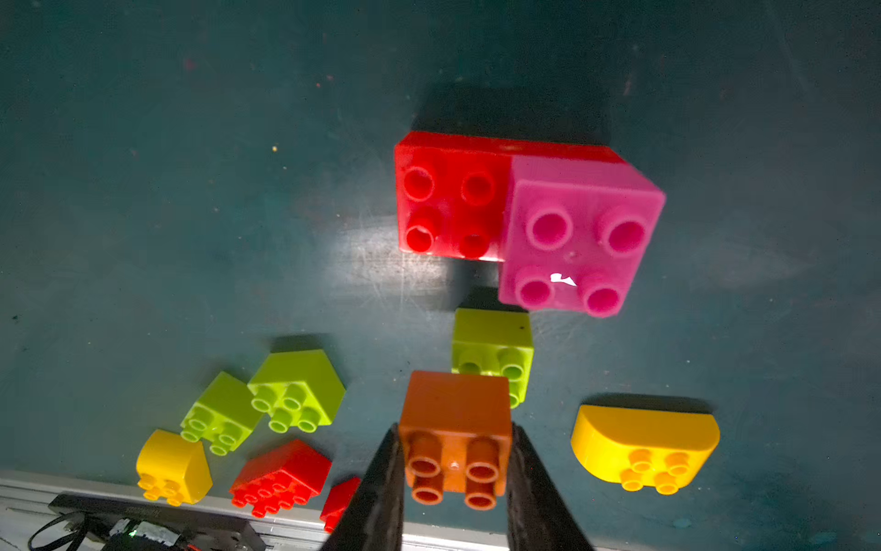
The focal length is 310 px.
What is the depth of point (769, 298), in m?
0.118
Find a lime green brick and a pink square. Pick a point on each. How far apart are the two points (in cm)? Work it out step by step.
Lime green brick: at (493, 349), depth ≈ 11.8 cm
Pink square: at (582, 211), depth ≈ 6.9 cm
Offset across the image ≈ 4.2 cm
Depth offset = 11.8 - 6.9 = 4.9 cm
Total distance = √(offset across the image² + depth offset²) = √(4.2² + 4.9²) = 6.5 cm
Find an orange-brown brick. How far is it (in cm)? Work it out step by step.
Location: (454, 427)
Edge pixels: (400, 436), (510, 445)
Span in pixels = √((510 - 400)² + (445 - 436)²) = 110 px
True span ≈ 3.0 cm
Depth = focal length · true span / span in pixels = 310 · 3.0 / 110 = 8.5 cm
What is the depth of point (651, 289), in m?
0.122
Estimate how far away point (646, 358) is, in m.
0.140
